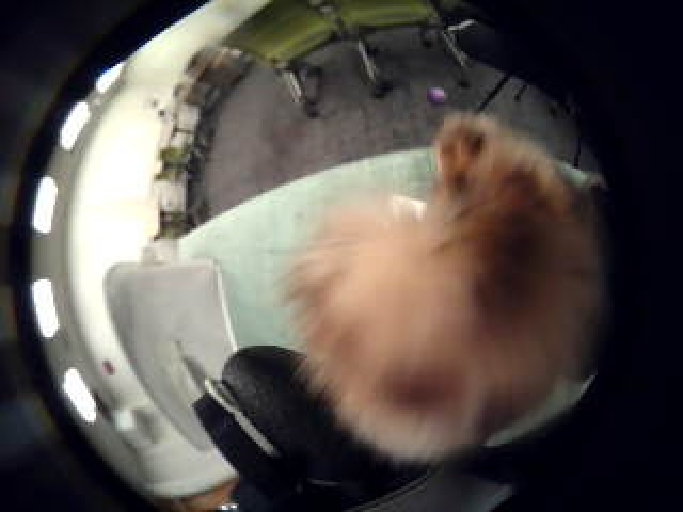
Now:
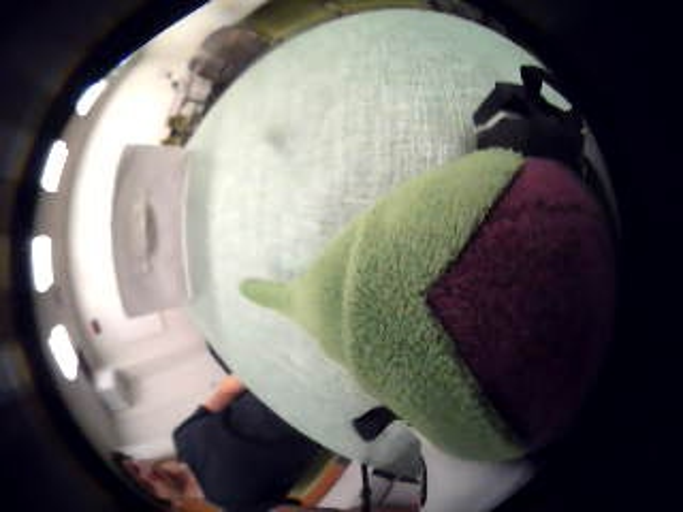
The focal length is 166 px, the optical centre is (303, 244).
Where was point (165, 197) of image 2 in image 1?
[211, 341]
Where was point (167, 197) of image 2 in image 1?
[214, 340]
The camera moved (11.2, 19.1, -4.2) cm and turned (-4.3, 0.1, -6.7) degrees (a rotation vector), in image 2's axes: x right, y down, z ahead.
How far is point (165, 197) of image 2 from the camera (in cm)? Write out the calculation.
Same point in image 1: (211, 341)
Lens distortion: too large to triangulate
Estimated depth ≈ 23.8 cm
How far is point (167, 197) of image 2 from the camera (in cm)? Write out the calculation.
Same point in image 1: (214, 340)
Lens distortion: too large to triangulate
Estimated depth ≈ 24.1 cm
